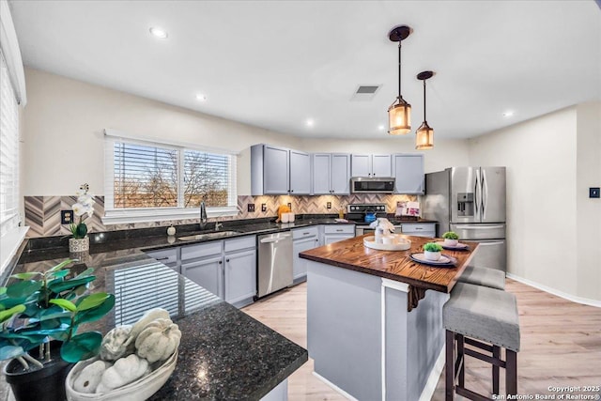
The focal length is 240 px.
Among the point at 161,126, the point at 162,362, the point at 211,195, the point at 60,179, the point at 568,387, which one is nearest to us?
the point at 162,362

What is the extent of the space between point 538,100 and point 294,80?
10.1 feet

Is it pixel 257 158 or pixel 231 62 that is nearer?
pixel 231 62

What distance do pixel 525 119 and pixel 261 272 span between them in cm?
457

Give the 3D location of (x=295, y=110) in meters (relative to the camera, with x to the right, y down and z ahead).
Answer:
(-0.07, -1.23, 3.27)

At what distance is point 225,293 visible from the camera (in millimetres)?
2822

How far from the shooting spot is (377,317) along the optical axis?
1520 millimetres

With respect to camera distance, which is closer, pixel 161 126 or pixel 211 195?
pixel 161 126

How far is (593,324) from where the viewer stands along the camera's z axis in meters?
2.54

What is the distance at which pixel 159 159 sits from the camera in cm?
296

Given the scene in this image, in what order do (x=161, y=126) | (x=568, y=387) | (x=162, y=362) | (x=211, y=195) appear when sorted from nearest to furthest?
(x=162, y=362), (x=568, y=387), (x=161, y=126), (x=211, y=195)

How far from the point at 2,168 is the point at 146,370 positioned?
5.78 ft

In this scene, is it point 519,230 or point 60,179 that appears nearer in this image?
point 60,179

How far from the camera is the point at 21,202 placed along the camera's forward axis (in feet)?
6.77

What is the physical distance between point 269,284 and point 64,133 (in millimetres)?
2728

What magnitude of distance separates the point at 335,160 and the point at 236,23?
3.15 meters

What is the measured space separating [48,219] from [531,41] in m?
4.33

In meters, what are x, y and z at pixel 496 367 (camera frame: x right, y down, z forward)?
(1.31, 1.12, 1.61)

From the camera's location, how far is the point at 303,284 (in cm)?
379

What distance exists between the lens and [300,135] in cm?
466

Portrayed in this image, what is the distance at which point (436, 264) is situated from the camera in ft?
5.01

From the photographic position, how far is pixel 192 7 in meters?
1.50

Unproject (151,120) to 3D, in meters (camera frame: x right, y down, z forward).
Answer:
(-1.77, -0.95, 2.85)
